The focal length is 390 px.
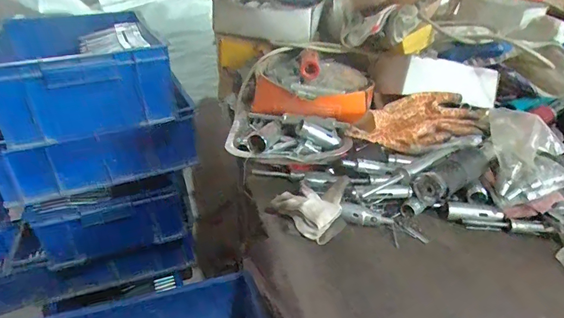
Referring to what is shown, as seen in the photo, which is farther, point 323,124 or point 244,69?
point 244,69

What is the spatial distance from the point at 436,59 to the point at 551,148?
0.20 metres

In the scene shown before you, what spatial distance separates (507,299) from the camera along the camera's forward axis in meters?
0.41

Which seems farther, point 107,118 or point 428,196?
point 107,118

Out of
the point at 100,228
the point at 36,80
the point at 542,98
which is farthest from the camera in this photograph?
the point at 100,228

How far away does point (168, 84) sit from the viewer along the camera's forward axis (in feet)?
2.34

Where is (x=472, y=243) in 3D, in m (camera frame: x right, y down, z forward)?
(0.234, 0.104, 0.475)

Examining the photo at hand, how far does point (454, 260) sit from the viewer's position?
45.1cm

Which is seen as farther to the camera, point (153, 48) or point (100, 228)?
point (100, 228)

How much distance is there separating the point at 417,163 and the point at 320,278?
21.4 centimetres

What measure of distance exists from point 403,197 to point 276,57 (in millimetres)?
317

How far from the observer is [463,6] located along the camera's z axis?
714mm

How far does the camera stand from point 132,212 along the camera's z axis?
0.80 m

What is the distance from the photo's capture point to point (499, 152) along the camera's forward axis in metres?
0.55

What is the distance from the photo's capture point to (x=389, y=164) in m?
0.55

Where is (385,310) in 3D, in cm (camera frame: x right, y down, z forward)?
(10.4, 15.3, 39.1)

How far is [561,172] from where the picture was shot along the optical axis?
1.657 feet

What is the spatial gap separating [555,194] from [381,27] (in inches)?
13.21

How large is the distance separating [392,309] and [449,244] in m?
0.13

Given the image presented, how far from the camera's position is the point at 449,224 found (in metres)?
0.50

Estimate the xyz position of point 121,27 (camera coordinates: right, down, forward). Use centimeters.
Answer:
(-35.5, -29.1, 86.0)

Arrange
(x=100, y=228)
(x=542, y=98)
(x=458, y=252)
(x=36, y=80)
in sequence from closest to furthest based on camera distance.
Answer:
1. (x=458, y=252)
2. (x=36, y=80)
3. (x=542, y=98)
4. (x=100, y=228)

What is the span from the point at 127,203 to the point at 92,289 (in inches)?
11.50
